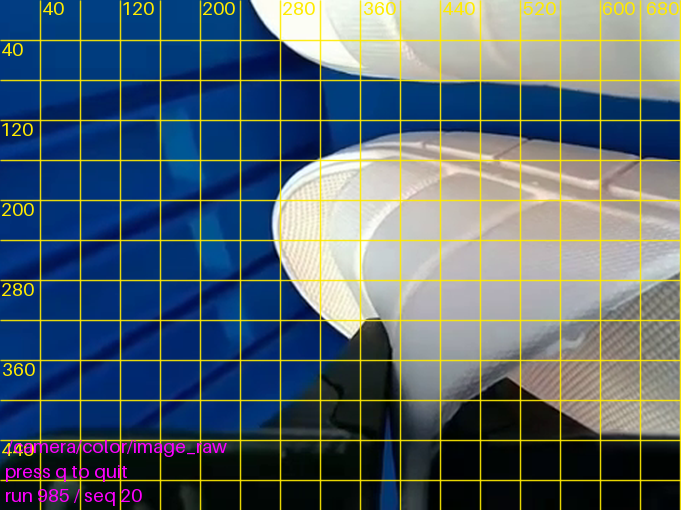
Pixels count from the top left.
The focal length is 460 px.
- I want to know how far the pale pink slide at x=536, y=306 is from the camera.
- 0.07 m
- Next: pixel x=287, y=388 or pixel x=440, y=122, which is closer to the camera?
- pixel x=440, y=122
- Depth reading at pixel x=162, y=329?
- 0.14 m
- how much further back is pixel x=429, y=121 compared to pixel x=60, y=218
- 0.02 m
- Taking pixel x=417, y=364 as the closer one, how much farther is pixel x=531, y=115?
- 0.03 m
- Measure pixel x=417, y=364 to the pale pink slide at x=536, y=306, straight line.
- 0.02 m
